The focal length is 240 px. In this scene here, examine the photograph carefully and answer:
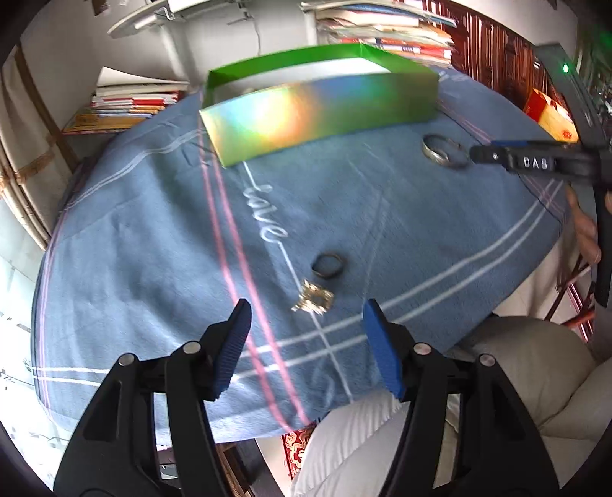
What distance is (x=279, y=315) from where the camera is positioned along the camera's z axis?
0.147 metres

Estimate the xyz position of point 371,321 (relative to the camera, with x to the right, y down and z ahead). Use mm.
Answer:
(31, 37, 102)

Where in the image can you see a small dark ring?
(327, 264)

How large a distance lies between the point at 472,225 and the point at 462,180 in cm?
5.9

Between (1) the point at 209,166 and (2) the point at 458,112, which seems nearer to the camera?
(1) the point at 209,166

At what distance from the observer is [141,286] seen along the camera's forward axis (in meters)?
0.169

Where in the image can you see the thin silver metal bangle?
(445, 151)

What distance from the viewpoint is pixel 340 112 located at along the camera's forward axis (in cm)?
22.1

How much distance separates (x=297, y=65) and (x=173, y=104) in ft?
0.923

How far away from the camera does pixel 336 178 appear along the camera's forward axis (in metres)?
0.210

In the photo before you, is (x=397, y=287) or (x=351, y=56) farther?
(x=351, y=56)

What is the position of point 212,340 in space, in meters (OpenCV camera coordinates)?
(-0.036, 0.037, 0.079)

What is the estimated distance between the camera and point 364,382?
11.8 centimetres

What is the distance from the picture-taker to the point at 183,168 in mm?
253

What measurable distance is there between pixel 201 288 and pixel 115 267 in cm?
12.2

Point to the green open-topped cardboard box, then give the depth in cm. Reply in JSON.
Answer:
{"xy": [318, 110], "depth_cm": 21.2}

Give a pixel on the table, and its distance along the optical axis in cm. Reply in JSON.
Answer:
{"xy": [152, 249], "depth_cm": 19.1}

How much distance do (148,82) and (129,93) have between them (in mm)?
48

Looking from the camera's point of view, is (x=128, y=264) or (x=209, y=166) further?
(x=209, y=166)

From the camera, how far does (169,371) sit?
5.8 cm

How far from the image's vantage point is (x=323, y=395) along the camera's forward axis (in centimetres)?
11.7
